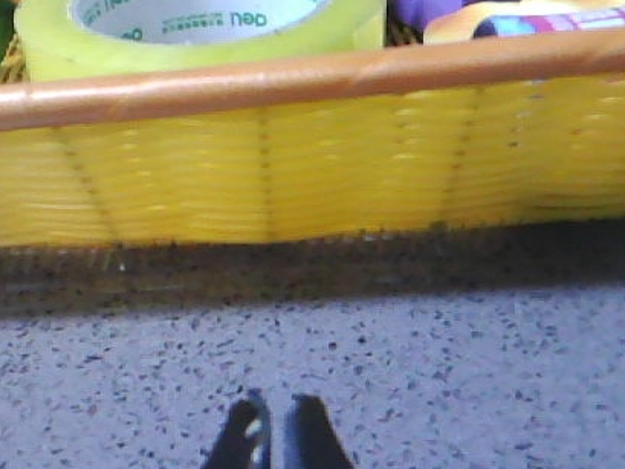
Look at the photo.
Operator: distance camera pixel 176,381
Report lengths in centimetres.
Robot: about 18.1 cm
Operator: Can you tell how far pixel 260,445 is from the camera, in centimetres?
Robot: about 9.5 cm
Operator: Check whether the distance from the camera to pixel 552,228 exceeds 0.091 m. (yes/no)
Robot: yes
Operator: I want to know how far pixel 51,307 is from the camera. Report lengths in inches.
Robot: about 8.0 in
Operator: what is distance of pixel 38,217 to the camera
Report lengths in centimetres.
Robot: about 19.7 cm
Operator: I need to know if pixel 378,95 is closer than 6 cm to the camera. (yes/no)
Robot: no
